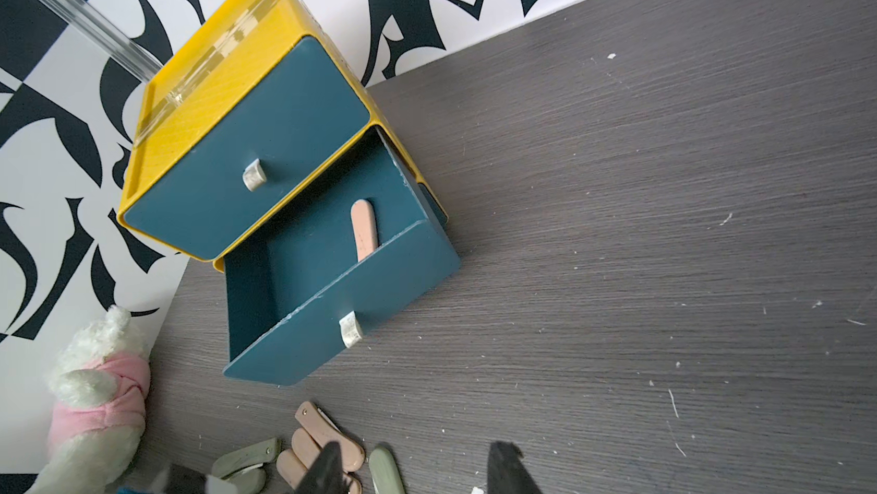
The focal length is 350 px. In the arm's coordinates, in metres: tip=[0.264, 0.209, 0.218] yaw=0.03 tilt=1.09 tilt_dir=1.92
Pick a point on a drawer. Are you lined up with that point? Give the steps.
Drawer: at (301, 115)
Where the gripper would land if lowered straight down: (574, 473)
Offset right in the image ≈ -0.104 m
Offset up in the image ≈ 0.198 m
Image right, in the arm's axes = (cos(yaw), sin(yaw)) = (cos(0.03), sin(0.03)) = (1.000, 0.030)
Image up, in the arm's axes = (-sin(yaw), cos(yaw)) = (-0.030, 1.000)
Move = offset right × image right + offset up × image up = -0.104 × (1.000, 0.030) + 0.198 × (-0.030, 1.000) = (-0.110, 0.195) m
New position = tip + move = (0.264, 0.209) + (-0.110, 0.195) = (0.154, 0.404) m
Length of the move = √((-0.110)² + 0.195²) = 0.224 m
Lined up (within 0.02 m)? 0.224 ≥ 0.02, so no
